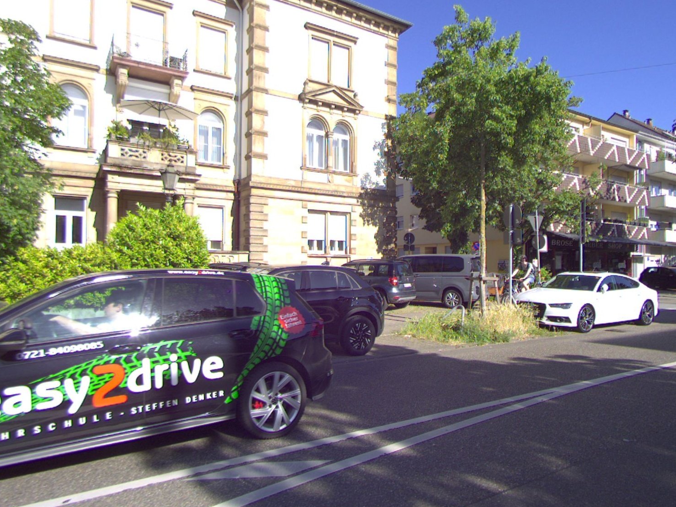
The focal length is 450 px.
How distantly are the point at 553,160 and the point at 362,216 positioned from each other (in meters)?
12.5

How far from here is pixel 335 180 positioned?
20481 mm

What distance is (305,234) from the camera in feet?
65.0

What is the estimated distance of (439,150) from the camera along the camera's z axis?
10155mm

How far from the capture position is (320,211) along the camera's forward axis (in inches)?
800

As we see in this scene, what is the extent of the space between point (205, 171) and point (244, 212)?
2.46 metres

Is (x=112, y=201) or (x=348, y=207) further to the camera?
(x=348, y=207)

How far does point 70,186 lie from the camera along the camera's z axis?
16.1 m

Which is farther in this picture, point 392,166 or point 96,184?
point 392,166

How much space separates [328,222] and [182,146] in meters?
7.11

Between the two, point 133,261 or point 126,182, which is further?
point 126,182

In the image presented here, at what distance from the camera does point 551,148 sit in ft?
34.3

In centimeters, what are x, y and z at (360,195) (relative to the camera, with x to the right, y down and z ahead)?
(103, -261, 2117)

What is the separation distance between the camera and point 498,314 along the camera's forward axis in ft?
33.6

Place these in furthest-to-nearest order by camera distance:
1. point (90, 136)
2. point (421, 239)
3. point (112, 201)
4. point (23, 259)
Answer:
point (421, 239) → point (90, 136) → point (112, 201) → point (23, 259)

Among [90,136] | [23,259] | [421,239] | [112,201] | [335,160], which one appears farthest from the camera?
[421,239]

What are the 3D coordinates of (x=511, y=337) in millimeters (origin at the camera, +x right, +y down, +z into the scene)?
(3626, 1692, 9509)

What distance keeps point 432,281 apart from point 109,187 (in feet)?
38.7

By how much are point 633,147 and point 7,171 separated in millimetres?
39069

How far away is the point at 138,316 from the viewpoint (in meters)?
3.60

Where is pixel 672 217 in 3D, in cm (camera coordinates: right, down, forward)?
(2999, -310, 4117)

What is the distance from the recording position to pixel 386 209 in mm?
21937

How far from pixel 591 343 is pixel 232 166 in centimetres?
1521
